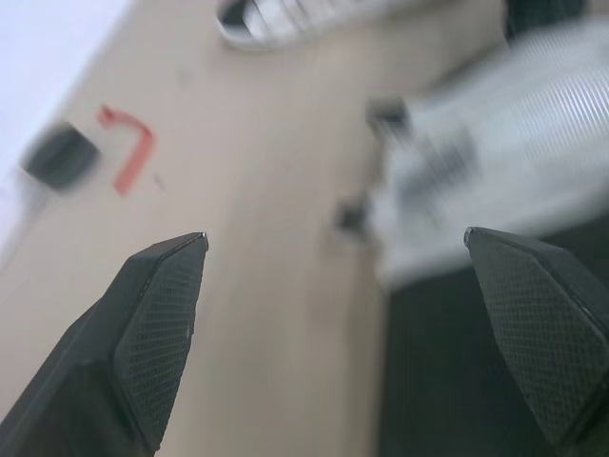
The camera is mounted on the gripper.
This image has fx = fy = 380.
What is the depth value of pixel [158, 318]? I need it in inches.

2.8 in

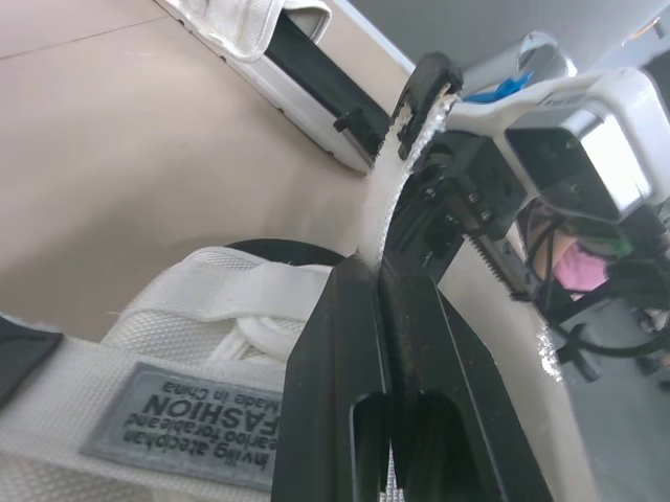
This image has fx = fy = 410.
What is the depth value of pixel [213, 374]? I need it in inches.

3.5 in

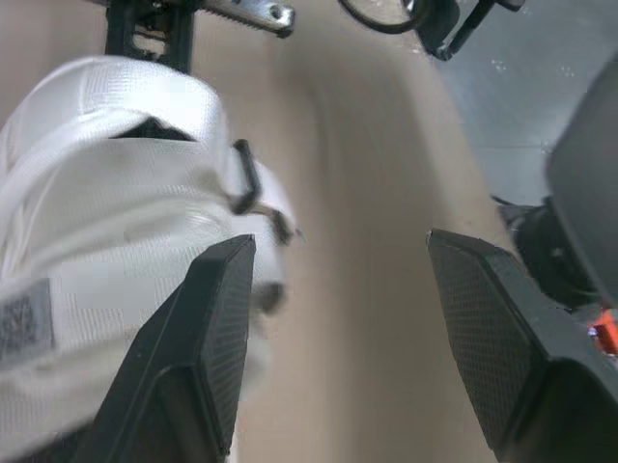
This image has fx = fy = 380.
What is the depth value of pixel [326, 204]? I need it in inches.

8.9 in

